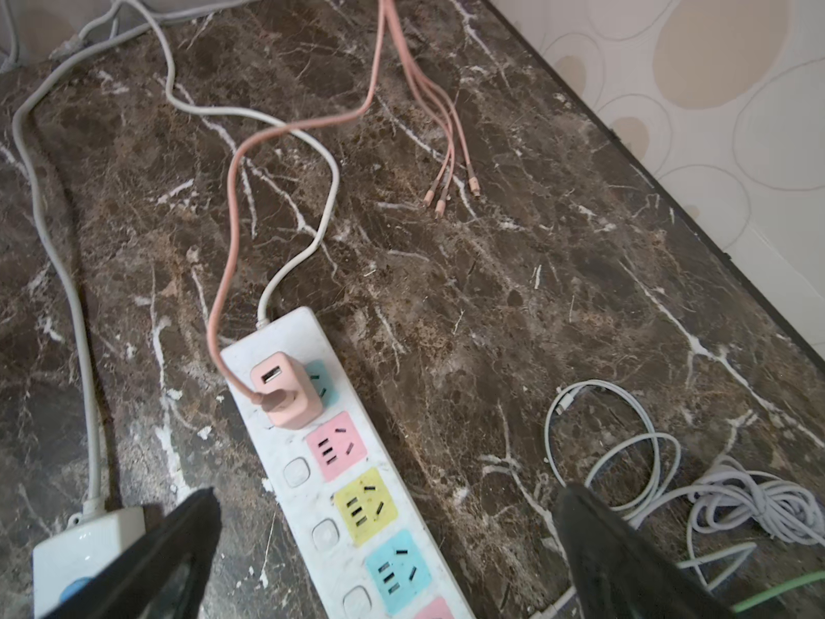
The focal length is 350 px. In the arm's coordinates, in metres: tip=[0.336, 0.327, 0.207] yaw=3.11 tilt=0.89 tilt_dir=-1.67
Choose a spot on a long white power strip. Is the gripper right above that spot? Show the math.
Long white power strip: pixel (282, 331)
Spot straight below the gripper: (367, 483)
Gap right in the picture ≈ -0.068 m
Gap up in the picture ≈ 0.102 m
Picture right, in the arm's axes = (cos(yaw), sin(yaw)) = (cos(3.11), sin(3.11)) = (-1.000, 0.032)
Picture up, in the arm's axes = (-sin(yaw), cos(yaw)) = (-0.032, -1.000)
Move = gap right × picture right + gap up × picture up = -0.068 × (-1.000, 0.032) + 0.102 × (-0.032, -1.000) = (0.065, -0.104) m
Goal = tip + move = (0.336, 0.327) + (0.065, -0.104) = (0.401, 0.223) m
Length of the move = √(0.065² + (-0.104)²) = 0.123 m
Lined up (within 0.02 m)? 0.123 ≥ 0.02, so no
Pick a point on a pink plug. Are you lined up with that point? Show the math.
Pink plug: pixel (288, 393)
Spot straight below the gripper: (367, 483)
Gap right in the picture ≈ -0.047 m
Gap up in the picture ≈ 0.046 m
Picture right, in the arm's axes = (cos(yaw), sin(yaw)) = (cos(3.11), sin(3.11)) = (-1.000, 0.032)
Picture up, in the arm's axes = (-sin(yaw), cos(yaw)) = (-0.032, -1.000)
Move = gap right × picture right + gap up × picture up = -0.047 × (-1.000, 0.032) + 0.046 × (-0.032, -1.000) = (0.046, -0.048) m
Goal = tip + move = (0.336, 0.327) + (0.046, -0.048) = (0.382, 0.279) m
Length of the move = √(0.046² + (-0.048)²) = 0.066 m
Lined up (within 0.02 m)? 0.066 ≥ 0.02, so no
